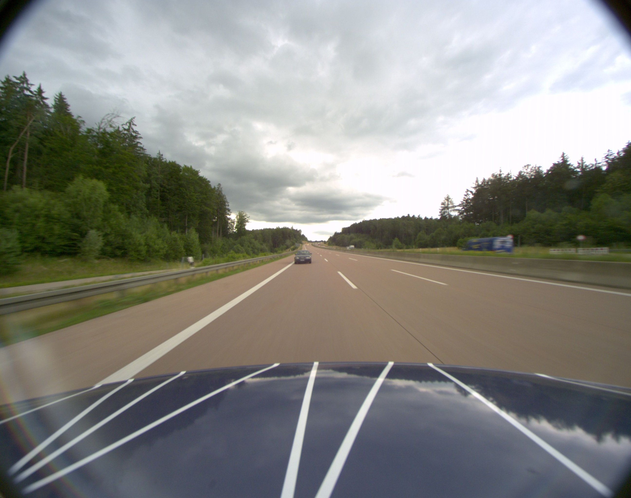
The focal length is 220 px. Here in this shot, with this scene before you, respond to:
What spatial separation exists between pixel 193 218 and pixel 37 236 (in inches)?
2018

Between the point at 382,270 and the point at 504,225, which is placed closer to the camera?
the point at 382,270

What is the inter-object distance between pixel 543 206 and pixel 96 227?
12148cm

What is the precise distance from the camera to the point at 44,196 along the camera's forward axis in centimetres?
3108

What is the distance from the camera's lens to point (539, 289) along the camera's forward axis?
7789 millimetres

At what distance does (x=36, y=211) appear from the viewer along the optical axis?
24.9 meters

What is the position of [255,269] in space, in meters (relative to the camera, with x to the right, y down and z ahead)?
(-5.15, 1.51, 18.62)

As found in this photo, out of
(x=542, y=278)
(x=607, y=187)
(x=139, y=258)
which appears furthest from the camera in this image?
(x=607, y=187)

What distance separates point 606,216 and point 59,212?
302ft

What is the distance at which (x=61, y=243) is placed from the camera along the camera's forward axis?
27.6 m

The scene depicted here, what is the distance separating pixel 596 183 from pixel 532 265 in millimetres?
102820

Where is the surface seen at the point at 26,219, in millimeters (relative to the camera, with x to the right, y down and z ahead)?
(-32286, -3542, 24646)

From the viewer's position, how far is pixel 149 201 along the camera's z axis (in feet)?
212

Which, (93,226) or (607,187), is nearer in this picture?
(93,226)

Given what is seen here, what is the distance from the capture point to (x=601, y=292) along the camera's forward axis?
6.99 m

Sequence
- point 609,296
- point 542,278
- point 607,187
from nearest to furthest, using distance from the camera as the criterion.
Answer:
point 609,296, point 542,278, point 607,187

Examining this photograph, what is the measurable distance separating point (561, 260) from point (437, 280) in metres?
4.87

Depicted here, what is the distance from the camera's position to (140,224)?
48617 mm

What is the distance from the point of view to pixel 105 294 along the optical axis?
243 inches

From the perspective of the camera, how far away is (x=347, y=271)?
48.8ft

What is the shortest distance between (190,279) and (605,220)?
74.1 meters

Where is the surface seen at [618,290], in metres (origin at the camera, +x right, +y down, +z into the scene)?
(9.49, 1.24, 6.97)

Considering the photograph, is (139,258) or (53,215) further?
(139,258)
